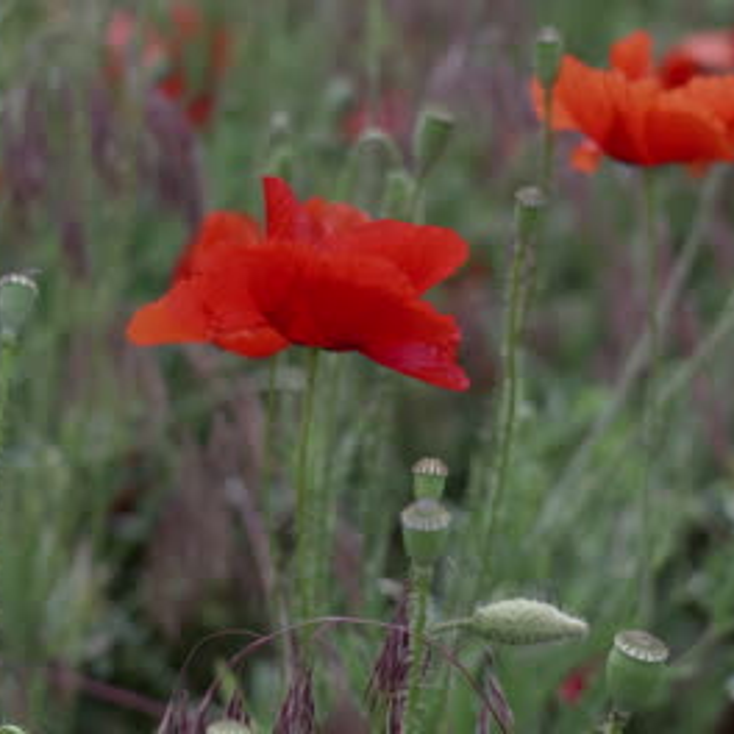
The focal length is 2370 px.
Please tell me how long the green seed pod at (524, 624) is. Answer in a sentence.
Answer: The overall length of the green seed pod at (524, 624) works out to 2.2 centimeters.
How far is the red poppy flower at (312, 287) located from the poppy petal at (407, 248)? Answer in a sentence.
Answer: Going straight from the red poppy flower at (312, 287) to the poppy petal at (407, 248) covers 2.5 centimeters.
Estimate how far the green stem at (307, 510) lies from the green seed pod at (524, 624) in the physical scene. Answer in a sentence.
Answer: The vector from the green seed pod at (524, 624) to the green stem at (307, 510) has a length of 10.1 centimeters.
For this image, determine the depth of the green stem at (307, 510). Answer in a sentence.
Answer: Measured from the camera, the green stem at (307, 510) is 52.4 centimeters away.
